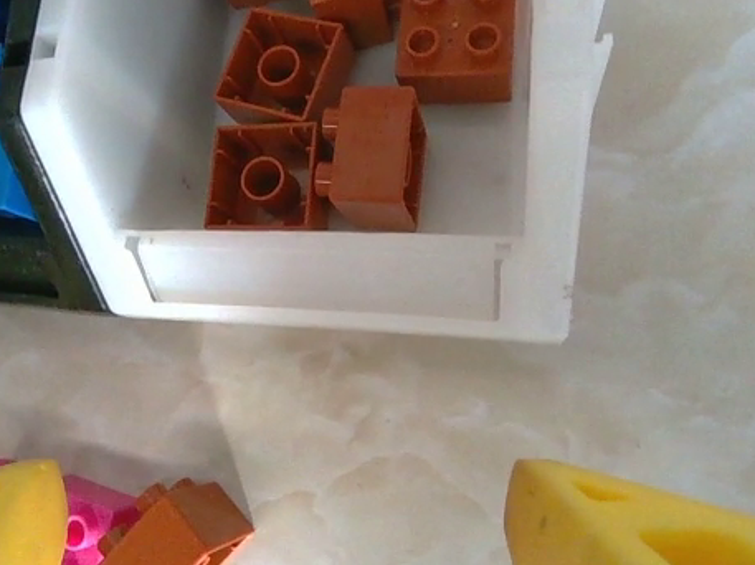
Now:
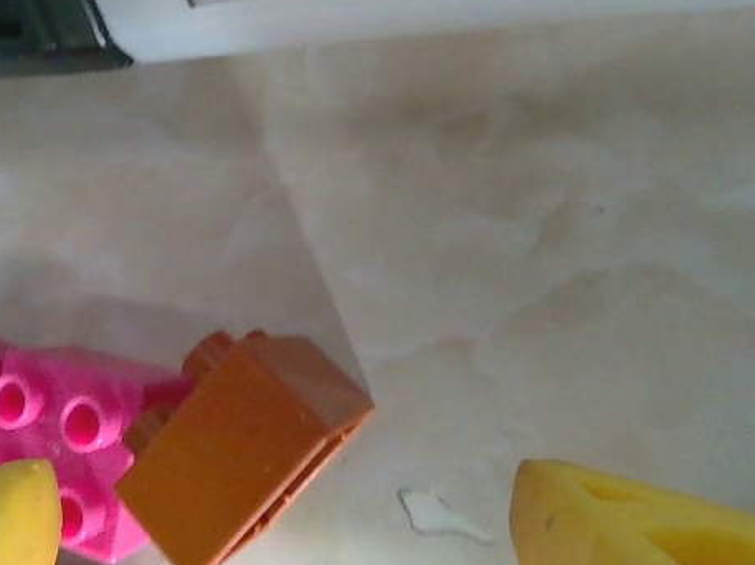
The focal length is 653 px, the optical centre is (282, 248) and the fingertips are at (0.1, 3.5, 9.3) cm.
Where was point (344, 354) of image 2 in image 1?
[239, 496]
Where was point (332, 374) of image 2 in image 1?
[230, 508]
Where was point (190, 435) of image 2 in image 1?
[139, 542]
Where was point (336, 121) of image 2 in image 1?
[244, 348]
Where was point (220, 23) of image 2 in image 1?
[170, 311]
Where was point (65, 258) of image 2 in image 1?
[71, 414]
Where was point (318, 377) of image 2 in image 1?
[221, 510]
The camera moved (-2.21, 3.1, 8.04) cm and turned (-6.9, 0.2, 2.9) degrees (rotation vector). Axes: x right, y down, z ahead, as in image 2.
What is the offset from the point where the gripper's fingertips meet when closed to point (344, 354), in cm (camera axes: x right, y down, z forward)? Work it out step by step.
In image 1: (239, 496)
Lens distortion: small
Without the rotation = (239, 496) rotated by (6.9, -0.2, -2.9) degrees = (249, 411)
Parallax in x = 249 - 344 = -95 px
Pixels from centre = 249 - 282 = -33 px
Depth = (focal length * move right - pixels from centre * move ahead) / parallax = (653 * (-2.21) - (-33) * 8.04) / (-95) = (-1443.13 - (-265.32)) / (-95) = -1177.81 / (-95) = 12.4 cm
Right of the camera = (x - centre x) * depth / focal length = (344 - 282) * 12.4 / 653 = 1.2 cm
Down from the camera = (y - centre y) * depth / focal length = (354 - 248) * 12.4 / 653 = 2.0 cm
From the fingertips = (right, down, depth) - fingertips = (1.2, 2.0, 12.4) - (0.1, 3.5, 9.3) = (1.1, -1.5, 3.1) cm
Between the fingers? no
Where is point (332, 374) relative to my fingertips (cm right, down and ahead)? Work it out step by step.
In image 1: (230, 508)
Lens distortion: small
Without the rotation = (230, 508) rotated by (6.9, -0.2, -2.9) degrees = (241, 423)
Parallax in x = 241 - 332 = -91 px
Pixels from centre = 241 - 282 = -41 px
Depth = (focal length * move right - pixels from centre * move ahead) / parallax = (653 * (-2.21) - (-41) * 8.04) / (-91) = (-1443.13 - (-329.64)) / (-91) = -1113.49 / (-91) = 12.2 cm
Right of the camera = (x - centre x) * depth / focal length = (332 - 282) * 12.2 / 653 = 0.9 cm
Down from the camera = (y - centre y) * depth / focal length = (374 - 248) * 12.2 / 653 = 2.4 cm
From the fingertips = (right, down, depth) - fingertips = (0.9, 2.4, 12.2) - (0.1, 3.5, 9.3) = (0.8, -1.1, 2.9) cm
Between the fingers? no
